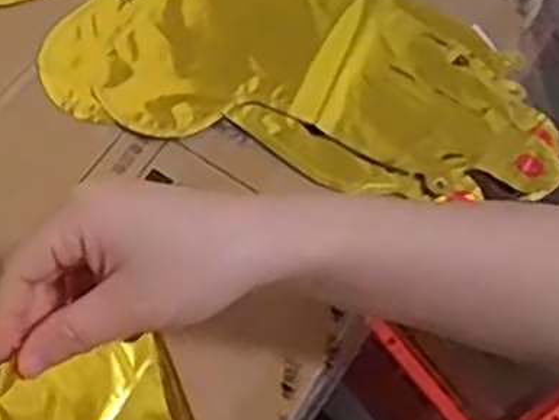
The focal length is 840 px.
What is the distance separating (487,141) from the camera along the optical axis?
55.5 centimetres

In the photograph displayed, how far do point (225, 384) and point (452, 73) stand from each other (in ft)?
0.834

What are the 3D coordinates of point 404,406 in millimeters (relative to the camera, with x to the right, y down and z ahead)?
(104, 173, 839)

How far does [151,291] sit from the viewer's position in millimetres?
320

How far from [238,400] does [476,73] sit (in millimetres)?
267

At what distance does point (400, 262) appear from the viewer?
37.3cm

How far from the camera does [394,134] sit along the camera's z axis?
1.800 feet

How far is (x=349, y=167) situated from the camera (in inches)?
21.04

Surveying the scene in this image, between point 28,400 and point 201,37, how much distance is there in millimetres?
286

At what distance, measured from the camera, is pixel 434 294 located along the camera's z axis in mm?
384

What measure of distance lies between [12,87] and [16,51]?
0.030 m

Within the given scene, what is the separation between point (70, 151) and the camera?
0.501 m

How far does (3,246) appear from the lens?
46.7 cm

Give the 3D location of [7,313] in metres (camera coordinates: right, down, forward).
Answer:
(-0.106, 0.041, 0.321)

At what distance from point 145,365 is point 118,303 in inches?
2.26

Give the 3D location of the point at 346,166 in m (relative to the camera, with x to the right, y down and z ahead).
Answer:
(0.037, -0.028, 0.535)

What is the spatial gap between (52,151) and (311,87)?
17.1 centimetres

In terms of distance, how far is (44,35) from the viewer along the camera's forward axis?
0.540 metres
